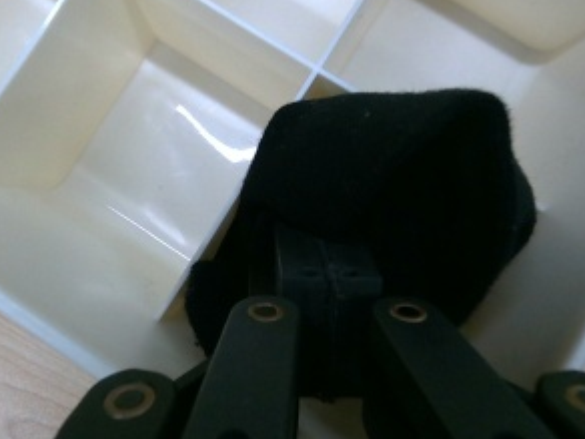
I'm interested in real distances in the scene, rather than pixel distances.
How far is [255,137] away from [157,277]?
0.055 meters

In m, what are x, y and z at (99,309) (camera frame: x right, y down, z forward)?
(-0.037, 0.017, 0.081)

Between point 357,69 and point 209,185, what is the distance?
0.204 ft

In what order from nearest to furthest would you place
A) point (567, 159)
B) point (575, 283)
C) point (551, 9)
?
point (575, 283)
point (567, 159)
point (551, 9)

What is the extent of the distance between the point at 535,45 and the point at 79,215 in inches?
6.20

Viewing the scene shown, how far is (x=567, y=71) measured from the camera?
129 millimetres

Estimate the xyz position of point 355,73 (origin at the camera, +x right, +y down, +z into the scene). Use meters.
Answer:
(0.021, -0.048, 0.144)

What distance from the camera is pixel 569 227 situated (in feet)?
0.278

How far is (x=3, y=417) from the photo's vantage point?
13.6 centimetres

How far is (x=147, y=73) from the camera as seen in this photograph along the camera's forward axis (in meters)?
0.141

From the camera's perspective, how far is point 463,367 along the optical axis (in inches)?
2.33

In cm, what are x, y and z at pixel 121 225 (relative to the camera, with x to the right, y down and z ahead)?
(-5.6, 0.2, 13.8)

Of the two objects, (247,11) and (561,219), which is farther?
(247,11)

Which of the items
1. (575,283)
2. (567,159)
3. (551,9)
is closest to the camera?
(575,283)

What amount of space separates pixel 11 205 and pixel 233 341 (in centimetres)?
7.6

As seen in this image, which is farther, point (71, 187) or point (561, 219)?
point (71, 187)

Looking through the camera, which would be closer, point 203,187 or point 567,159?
point 567,159

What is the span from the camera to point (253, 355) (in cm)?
6.1

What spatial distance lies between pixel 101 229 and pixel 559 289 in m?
0.124

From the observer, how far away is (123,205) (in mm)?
139

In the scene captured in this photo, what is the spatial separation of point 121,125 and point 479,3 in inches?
4.80

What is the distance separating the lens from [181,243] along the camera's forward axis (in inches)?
5.48

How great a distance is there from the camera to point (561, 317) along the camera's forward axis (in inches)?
2.84
